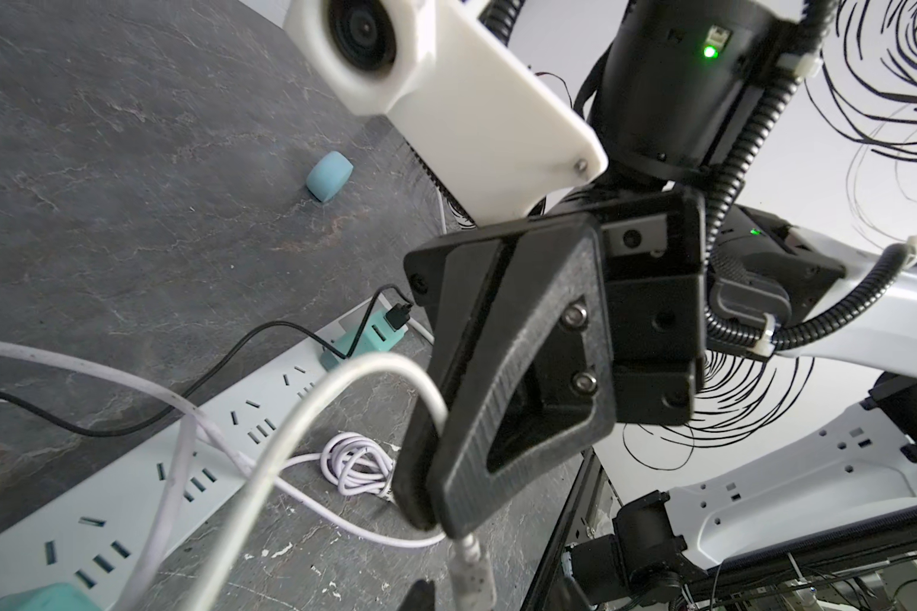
Would you say the power strip located at (77, 544) is left or right of the gripper? Reply in plain English.
Left, that's it.

How far does the arm still need to advance before the fingertips are even with the power strip located at (77, 544)? Reply in plain English.
Something like 1.6 in.

